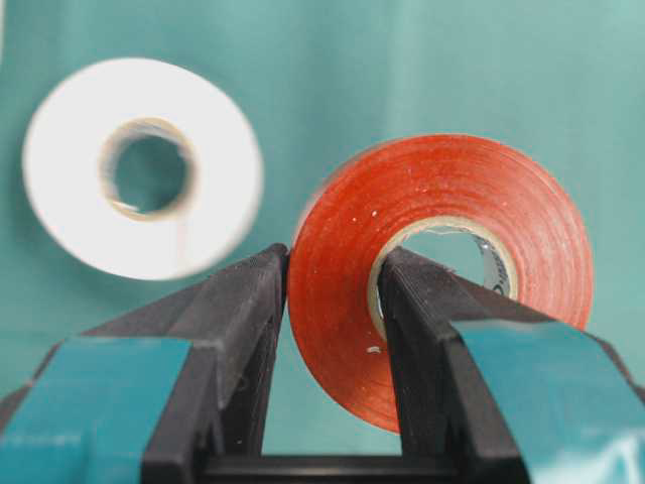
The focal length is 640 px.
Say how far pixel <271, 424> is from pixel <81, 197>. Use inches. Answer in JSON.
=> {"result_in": 4}
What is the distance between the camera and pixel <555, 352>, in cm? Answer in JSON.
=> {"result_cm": 8}
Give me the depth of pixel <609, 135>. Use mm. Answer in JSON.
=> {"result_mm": 276}
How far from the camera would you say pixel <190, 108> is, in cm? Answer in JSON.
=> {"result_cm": 22}
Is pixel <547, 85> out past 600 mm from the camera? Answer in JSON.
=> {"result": false}
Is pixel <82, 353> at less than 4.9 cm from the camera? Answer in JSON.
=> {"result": false}
